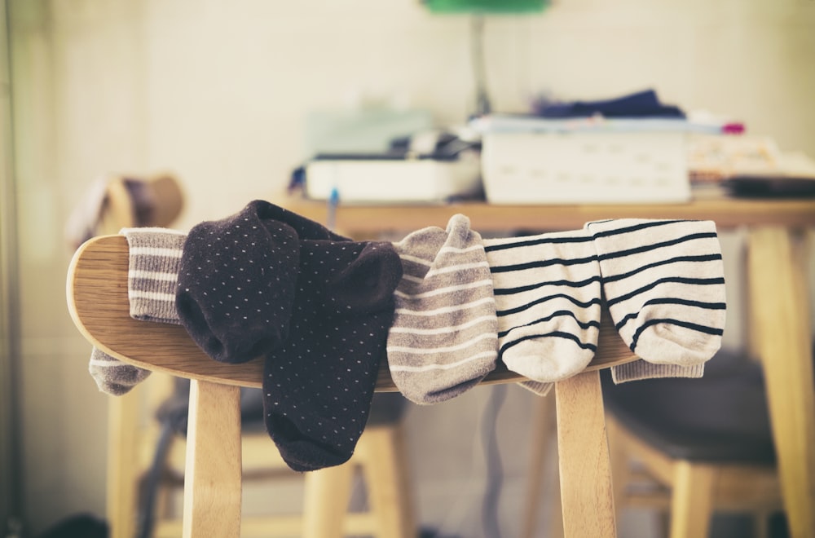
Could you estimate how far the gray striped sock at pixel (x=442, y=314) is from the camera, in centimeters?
78.9cm.

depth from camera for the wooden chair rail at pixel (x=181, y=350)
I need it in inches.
30.0in.

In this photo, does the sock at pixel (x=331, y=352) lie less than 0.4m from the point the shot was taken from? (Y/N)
N.

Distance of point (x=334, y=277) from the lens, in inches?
30.8in.

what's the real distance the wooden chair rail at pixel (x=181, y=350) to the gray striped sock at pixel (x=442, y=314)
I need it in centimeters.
19.4cm.

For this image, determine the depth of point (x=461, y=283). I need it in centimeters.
79.5cm.

